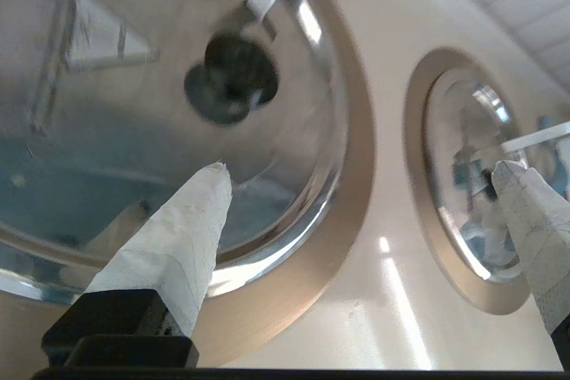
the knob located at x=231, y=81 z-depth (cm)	21.5
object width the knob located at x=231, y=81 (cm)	4.5
